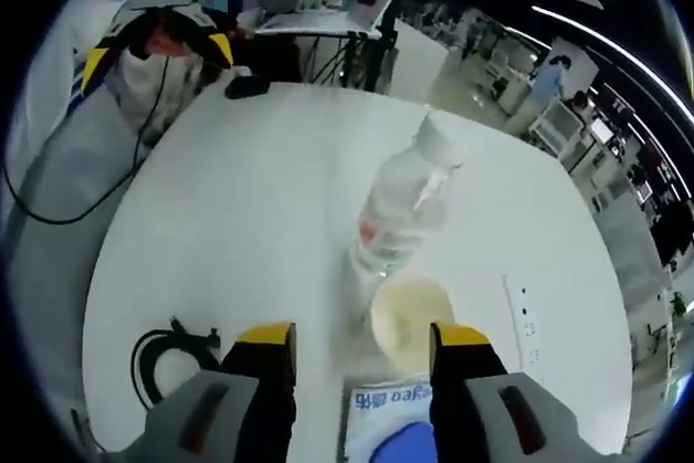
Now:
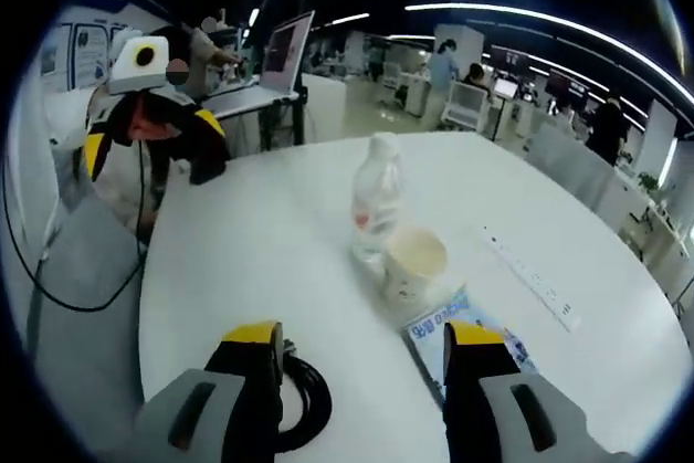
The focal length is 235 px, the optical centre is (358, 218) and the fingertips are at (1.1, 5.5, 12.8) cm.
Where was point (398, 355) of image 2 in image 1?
[327, 416]
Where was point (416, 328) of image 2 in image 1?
[361, 396]
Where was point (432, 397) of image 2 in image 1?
out of view
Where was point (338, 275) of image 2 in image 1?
[318, 282]
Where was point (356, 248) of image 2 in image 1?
[353, 252]
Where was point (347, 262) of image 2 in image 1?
[336, 265]
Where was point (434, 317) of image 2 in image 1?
[392, 393]
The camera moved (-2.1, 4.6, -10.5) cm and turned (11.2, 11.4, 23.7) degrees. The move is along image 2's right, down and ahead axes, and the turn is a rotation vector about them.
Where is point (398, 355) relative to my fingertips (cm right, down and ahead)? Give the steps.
Match in image 1: (327, 416)
Lens distortion: too large to triangulate
Estimated depth ≈ 22.5 cm
Right of the camera ≈ 4.4 cm
Down from the camera ≈ 15.1 cm
From the fingertips = (right, down, depth) - fingertips = (4.4, 15.1, 22.5) - (1.1, 5.5, 12.8) = (3.3, 9.6, 9.7) cm
Is that point where the fingertips would close? no
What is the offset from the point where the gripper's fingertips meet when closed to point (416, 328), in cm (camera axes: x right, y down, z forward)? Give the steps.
Match in image 1: (361, 396)
Lens distortion: too large to triangulate
Estimated depth ≈ 23.4 cm
Right of the camera ≈ 6.4 cm
Down from the camera ≈ 12.2 cm
From the fingertips = (right, down, depth) - fingertips = (6.4, 12.2, 23.4) - (1.1, 5.5, 12.8) = (5.3, 6.7, 10.6) cm
Is that point where the fingertips would close? no
